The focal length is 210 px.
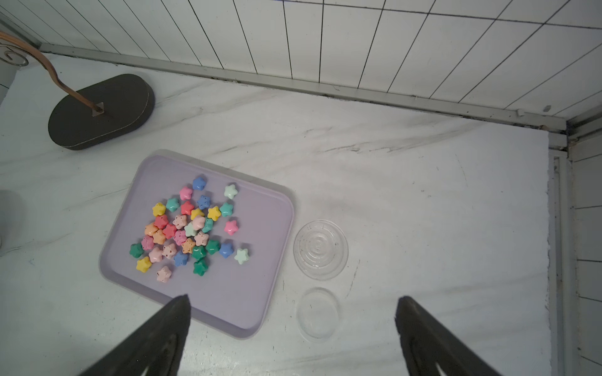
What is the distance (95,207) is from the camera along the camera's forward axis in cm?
40.5

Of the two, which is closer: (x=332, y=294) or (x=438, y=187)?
(x=332, y=294)

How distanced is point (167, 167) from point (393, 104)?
452 mm

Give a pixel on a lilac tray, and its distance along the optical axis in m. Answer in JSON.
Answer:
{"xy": [247, 293], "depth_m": 0.344}

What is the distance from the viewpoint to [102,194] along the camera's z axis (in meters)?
0.409

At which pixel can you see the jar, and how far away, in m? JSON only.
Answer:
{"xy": [320, 249], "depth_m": 0.352}

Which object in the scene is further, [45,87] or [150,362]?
[45,87]

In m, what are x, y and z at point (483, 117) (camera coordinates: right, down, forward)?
(0.349, -0.120, 0.384)

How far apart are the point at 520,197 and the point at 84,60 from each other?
3.031 ft

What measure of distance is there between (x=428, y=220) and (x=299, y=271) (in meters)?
0.229

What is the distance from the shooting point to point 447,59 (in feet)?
1.031

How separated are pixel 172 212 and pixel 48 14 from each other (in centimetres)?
45.8

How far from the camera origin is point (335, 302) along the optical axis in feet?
1.091

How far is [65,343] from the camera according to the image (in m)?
0.353

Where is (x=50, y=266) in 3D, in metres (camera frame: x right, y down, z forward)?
(-0.446, 0.135, 0.387)

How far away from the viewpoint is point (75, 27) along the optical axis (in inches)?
17.19

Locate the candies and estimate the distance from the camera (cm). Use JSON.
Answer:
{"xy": [192, 228], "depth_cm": 36.1}

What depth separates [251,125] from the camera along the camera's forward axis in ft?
1.373

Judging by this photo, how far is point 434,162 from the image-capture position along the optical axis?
1.215ft

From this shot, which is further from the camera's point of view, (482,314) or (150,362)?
(482,314)
